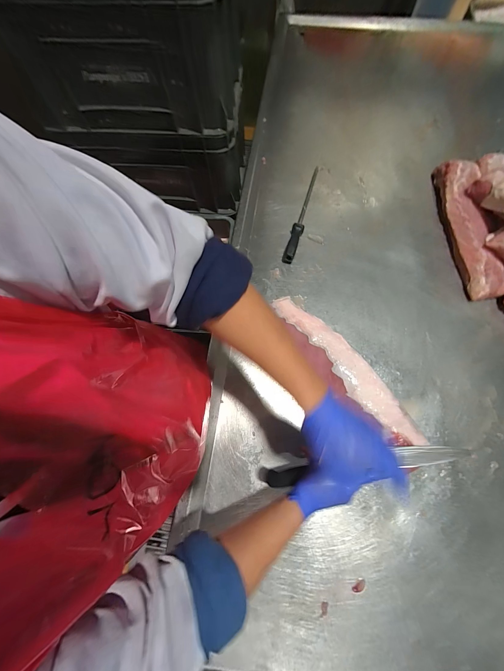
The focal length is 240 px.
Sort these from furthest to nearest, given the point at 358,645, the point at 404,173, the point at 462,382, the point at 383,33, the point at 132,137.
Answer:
the point at 383,33
the point at 404,173
the point at 132,137
the point at 462,382
the point at 358,645

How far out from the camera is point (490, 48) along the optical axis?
1.137 m

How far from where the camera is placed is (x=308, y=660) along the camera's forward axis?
39.8cm

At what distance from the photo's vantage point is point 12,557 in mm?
163

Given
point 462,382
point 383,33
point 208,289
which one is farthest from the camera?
point 383,33

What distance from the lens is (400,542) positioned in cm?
45.7

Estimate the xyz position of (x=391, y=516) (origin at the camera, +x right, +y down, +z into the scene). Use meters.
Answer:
(0.286, 0.372, 0.474)

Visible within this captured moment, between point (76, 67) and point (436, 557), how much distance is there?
1255 millimetres

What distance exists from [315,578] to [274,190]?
3.332ft

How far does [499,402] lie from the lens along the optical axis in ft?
1.776

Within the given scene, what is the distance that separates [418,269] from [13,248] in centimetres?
83.0

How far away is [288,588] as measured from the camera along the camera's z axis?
44.0 centimetres

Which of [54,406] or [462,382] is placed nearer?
[54,406]

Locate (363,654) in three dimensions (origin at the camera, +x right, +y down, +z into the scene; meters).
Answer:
(0.197, 0.563, 0.401)

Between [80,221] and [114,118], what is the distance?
68.2 centimetres

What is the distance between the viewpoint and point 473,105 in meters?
1.142

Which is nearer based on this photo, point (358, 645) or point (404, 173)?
point (358, 645)

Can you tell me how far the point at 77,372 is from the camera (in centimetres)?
19.9

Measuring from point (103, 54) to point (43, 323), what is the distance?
0.686 metres

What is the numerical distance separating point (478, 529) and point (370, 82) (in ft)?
5.270

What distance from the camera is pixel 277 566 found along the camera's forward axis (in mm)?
454

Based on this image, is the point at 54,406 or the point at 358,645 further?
the point at 358,645

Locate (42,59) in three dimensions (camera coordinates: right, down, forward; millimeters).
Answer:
(-441, -582, 533)
